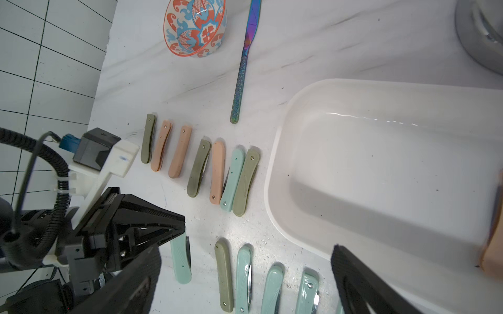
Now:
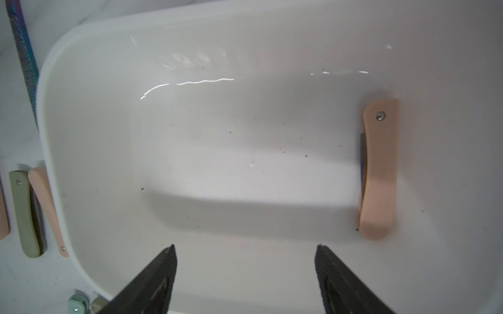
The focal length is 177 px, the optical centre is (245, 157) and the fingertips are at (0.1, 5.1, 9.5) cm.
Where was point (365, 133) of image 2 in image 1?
[501, 187]
